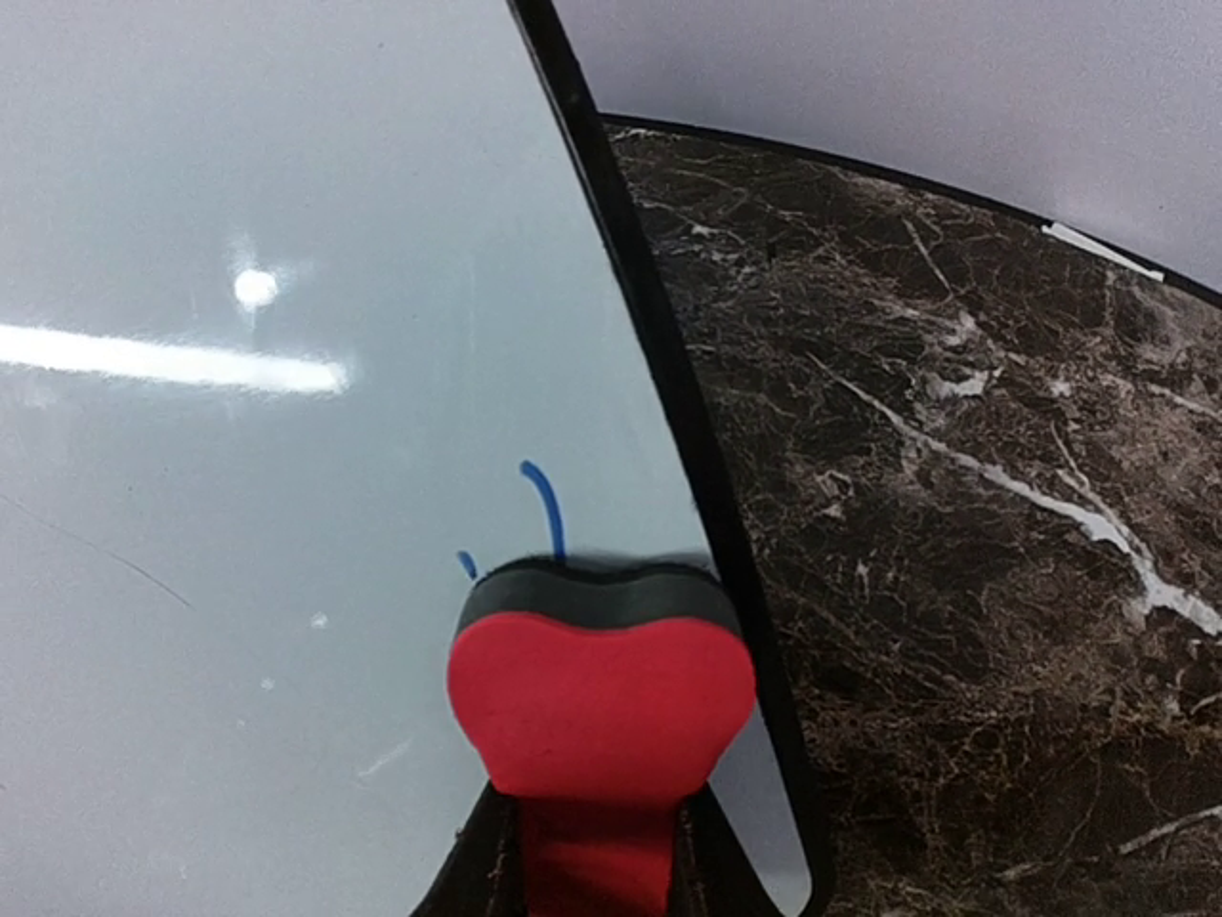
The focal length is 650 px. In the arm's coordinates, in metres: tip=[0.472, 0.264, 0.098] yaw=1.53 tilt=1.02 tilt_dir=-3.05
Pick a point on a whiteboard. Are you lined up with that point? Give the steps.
Whiteboard: at (316, 329)
Where the gripper would land if lowered straight down: (596, 791)
Error right in the picture ≈ -0.025 m
Error up in the picture ≈ 0.051 m
Picture right, in the arm's axes = (cos(yaw), sin(yaw)) = (cos(1.53), sin(1.53)) = (0.041, 0.999)
Picture up, in the arm's axes = (-sin(yaw), cos(yaw)) = (-0.999, 0.041)
Move = error right · picture right + error up · picture up = -0.025 · (0.041, 0.999) + 0.051 · (-0.999, 0.041) = (-0.052, -0.023) m
Goal = tip + move = (0.472, 0.264) + (-0.052, -0.023) = (0.420, 0.241) m
Distance to move = √((-0.052)² + (-0.023)²) = 0.057 m
Lined up (within 0.02 m)? 0.057 ≥ 0.02, so no
